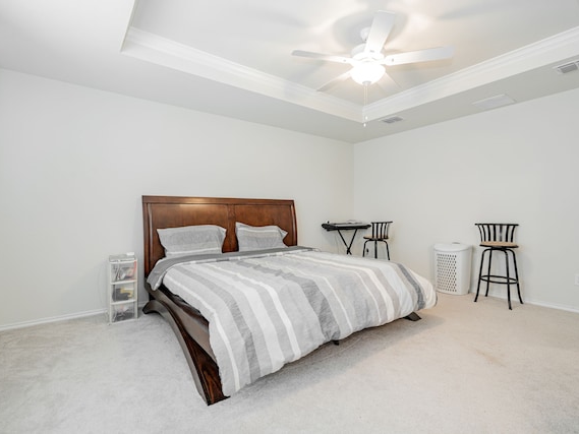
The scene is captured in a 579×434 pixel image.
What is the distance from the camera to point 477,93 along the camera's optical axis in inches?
129

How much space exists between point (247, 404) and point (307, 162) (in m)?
3.80

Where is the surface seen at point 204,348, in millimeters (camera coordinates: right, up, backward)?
(-520, -802, -1920)

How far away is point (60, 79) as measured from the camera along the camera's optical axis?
3045mm

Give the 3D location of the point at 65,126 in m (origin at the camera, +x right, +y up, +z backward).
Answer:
(-2.18, 0.88, -3.10)

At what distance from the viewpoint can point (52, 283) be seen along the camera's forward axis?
305 centimetres

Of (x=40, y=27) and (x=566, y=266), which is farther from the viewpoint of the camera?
(x=566, y=266)

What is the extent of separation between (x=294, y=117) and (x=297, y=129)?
603 mm

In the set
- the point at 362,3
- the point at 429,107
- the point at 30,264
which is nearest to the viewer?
the point at 362,3

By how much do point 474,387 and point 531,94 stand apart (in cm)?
316

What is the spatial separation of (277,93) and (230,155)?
110 centimetres

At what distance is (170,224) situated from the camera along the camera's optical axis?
355cm

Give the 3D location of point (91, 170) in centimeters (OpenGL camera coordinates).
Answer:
(-201, 48, -322)

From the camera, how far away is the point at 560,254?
10.9 feet

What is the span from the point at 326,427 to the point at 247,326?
64 cm

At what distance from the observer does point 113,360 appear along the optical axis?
2258mm

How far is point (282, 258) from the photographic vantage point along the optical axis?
323 cm

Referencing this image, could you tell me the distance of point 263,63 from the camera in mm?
3087

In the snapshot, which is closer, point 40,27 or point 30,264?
point 40,27

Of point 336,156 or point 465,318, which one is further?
point 336,156

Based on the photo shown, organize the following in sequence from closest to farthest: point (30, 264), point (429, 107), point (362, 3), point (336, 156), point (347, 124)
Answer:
point (362, 3), point (30, 264), point (429, 107), point (347, 124), point (336, 156)

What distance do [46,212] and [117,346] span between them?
1.52 meters

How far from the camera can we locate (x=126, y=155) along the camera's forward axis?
342cm
